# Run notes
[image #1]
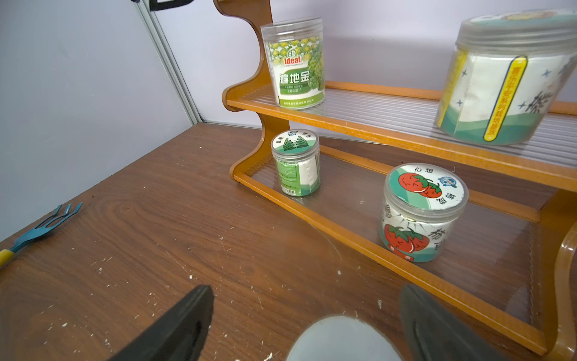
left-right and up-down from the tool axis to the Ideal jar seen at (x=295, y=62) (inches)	left by 0.2 / up by 4.0
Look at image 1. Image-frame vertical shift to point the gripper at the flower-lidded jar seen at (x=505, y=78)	up
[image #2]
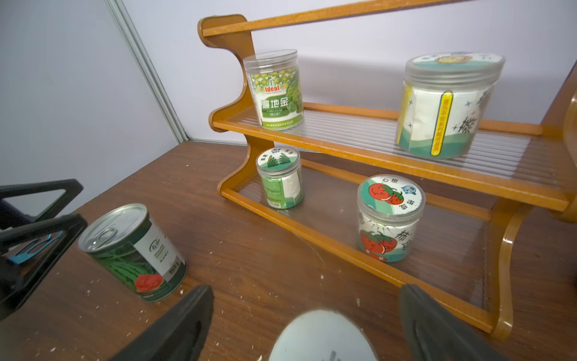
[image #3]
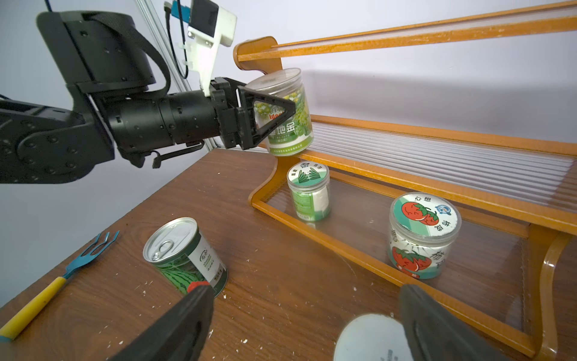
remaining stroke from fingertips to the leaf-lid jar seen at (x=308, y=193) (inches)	10.3
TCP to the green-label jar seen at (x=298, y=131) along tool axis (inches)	9.5
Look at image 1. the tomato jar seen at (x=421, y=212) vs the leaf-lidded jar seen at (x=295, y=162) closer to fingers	tomato jar
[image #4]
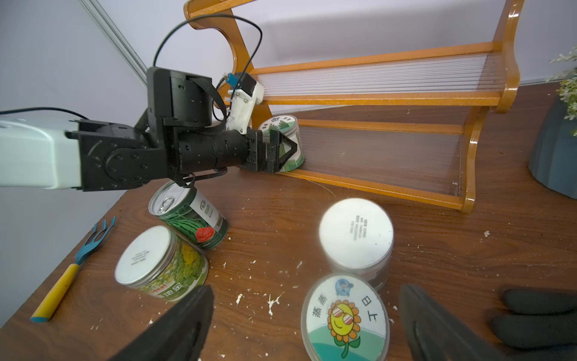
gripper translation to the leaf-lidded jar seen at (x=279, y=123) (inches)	left by 1.5 / up by 0.1 / forward by 14.4
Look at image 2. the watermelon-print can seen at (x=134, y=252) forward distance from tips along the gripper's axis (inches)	5.0
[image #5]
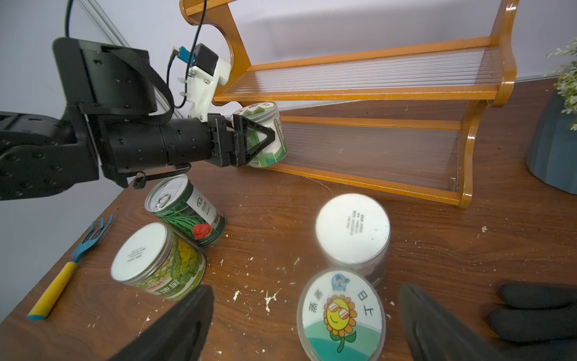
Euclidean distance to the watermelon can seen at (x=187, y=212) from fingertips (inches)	12.0
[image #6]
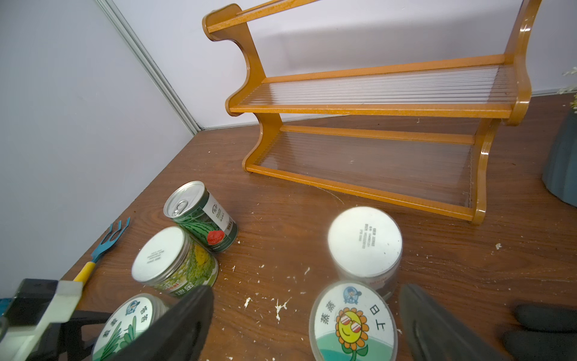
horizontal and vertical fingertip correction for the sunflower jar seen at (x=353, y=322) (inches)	right by 2.1 / down by 4.6
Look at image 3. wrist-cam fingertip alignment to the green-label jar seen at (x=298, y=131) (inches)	right by 0.0 / up by 0.6
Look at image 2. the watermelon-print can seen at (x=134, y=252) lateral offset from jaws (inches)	left by 8.2
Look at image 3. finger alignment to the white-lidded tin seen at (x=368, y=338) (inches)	right by 2.6 / down by 4.6
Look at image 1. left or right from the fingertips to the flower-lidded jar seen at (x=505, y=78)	right
